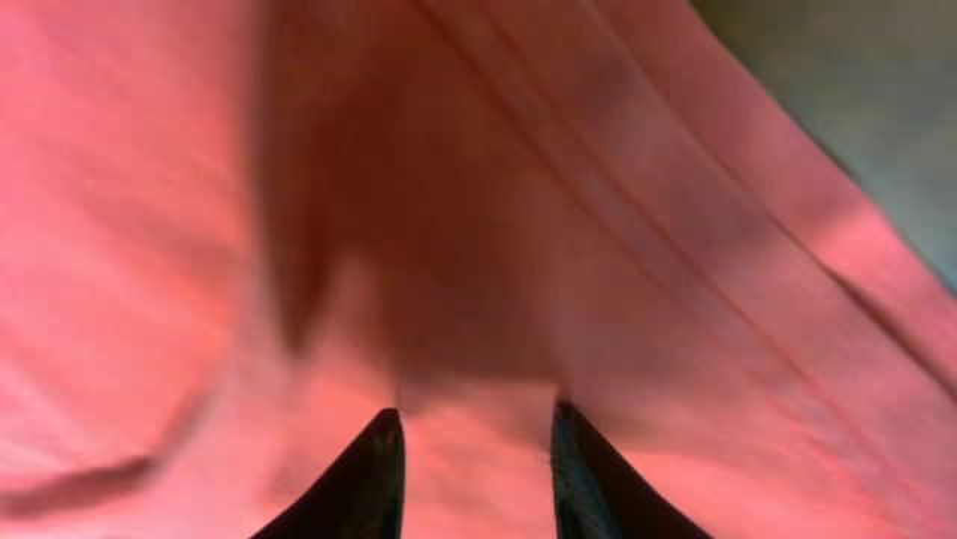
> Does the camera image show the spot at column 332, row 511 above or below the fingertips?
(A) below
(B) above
A
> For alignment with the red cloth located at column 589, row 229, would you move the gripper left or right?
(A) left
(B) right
B
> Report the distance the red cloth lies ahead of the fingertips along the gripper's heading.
0.3 inches
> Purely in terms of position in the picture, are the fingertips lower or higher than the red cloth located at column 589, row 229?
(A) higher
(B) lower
B
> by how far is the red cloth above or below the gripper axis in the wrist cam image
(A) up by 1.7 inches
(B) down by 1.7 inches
A
